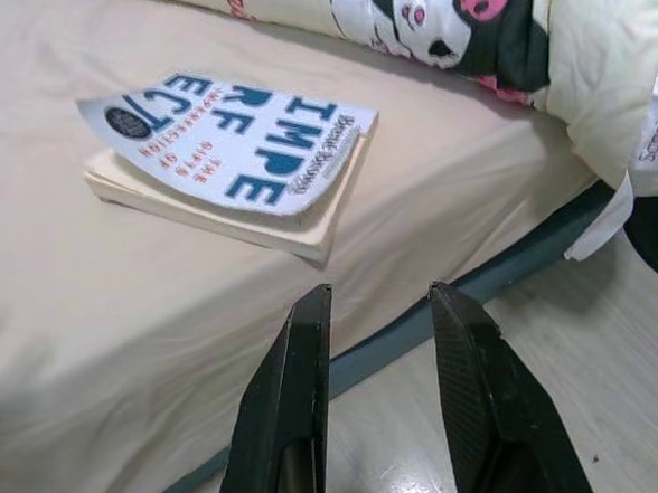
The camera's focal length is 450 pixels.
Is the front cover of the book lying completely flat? No, the front cover is curling upward.
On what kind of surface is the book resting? The book is resting on a surface covered with pale, cream-coloured fabric, which appears to be a bed or mattress.
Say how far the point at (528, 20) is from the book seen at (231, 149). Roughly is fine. 251 mm
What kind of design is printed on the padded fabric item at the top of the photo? A black, white and pink cartoon character
